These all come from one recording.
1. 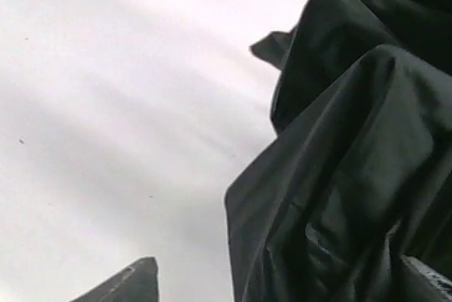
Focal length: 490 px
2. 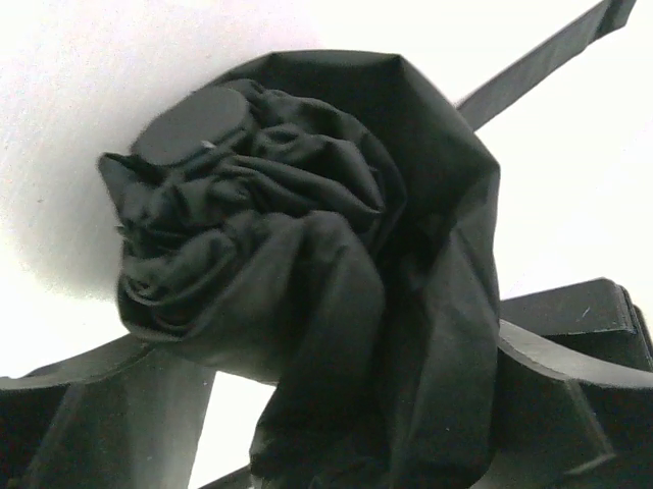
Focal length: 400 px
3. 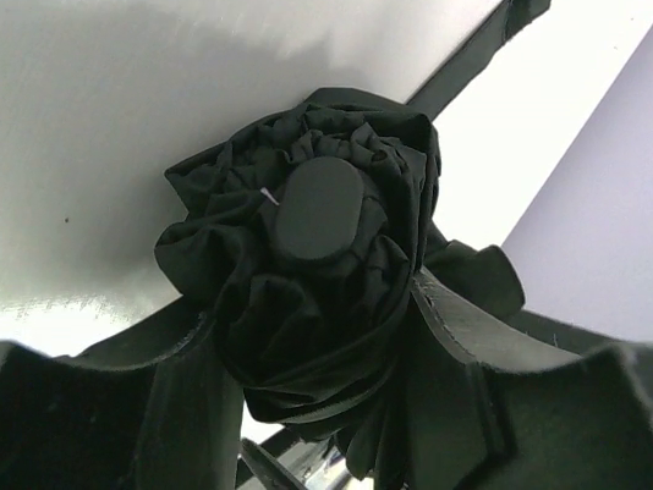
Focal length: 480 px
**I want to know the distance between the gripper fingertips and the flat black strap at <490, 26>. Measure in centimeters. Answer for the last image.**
13.1 cm

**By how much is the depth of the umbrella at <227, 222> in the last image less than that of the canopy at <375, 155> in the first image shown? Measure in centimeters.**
2.2 cm

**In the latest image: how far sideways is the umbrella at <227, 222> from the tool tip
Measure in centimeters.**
1.9 cm left

